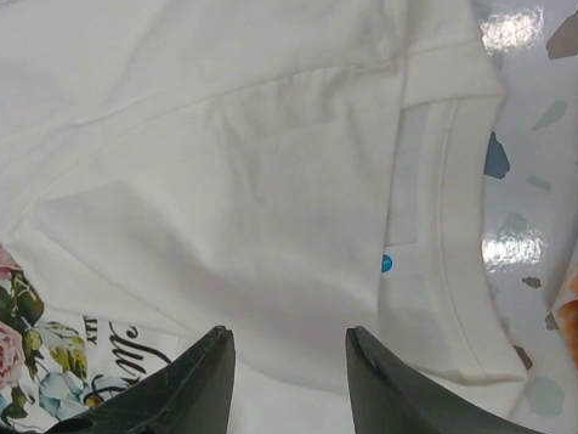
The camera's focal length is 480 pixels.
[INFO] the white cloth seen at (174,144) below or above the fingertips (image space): above
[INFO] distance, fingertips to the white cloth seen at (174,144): 13 cm
